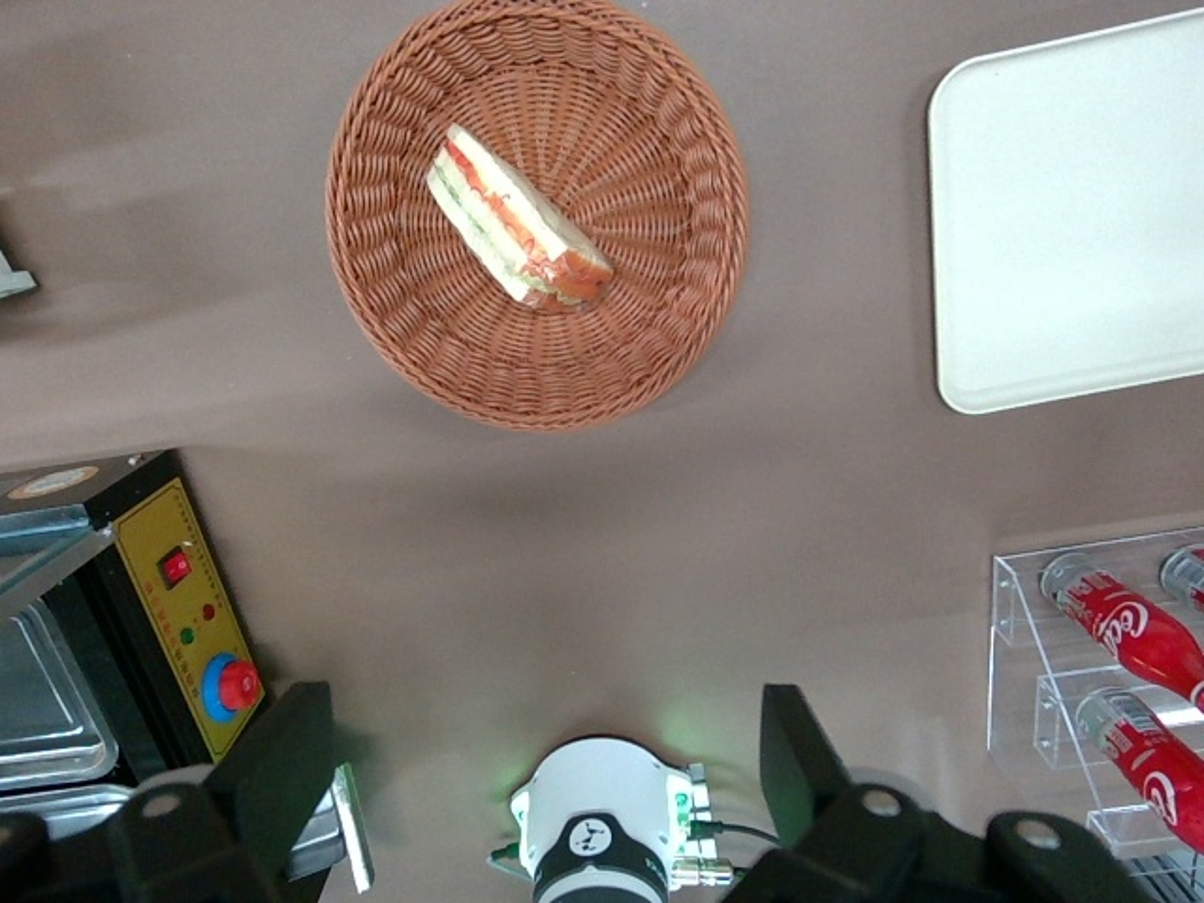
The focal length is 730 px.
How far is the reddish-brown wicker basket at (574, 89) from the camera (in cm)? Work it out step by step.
Real size ≈ 28.8 cm
Opposite edges: (328, 215), (747, 215)
Apparent size = 747 - 328 = 419 px
Depth = focal length * real size / apparent size = 730 * 28.8 / 419 = 50.2 cm
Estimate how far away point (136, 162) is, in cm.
53.8
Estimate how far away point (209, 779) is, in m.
0.114
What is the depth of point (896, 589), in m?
0.671
